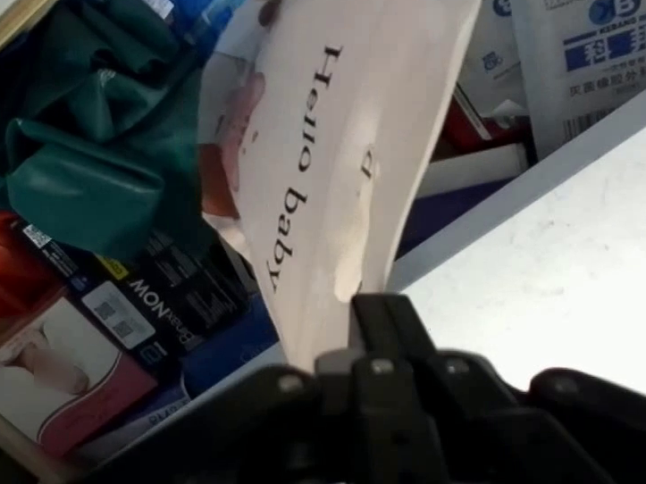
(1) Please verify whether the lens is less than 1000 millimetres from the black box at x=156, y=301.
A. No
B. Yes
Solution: B. Yes
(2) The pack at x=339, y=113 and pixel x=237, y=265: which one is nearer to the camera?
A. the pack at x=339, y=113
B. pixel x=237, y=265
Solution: A. the pack at x=339, y=113
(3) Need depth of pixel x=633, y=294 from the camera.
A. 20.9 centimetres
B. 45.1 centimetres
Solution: B. 45.1 centimetres
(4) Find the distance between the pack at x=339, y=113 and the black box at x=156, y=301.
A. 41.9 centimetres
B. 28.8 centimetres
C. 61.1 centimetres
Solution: A. 41.9 centimetres
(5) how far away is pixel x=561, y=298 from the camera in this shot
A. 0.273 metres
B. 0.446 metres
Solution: B. 0.446 metres
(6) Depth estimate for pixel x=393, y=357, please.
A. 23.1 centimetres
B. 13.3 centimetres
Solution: B. 13.3 centimetres
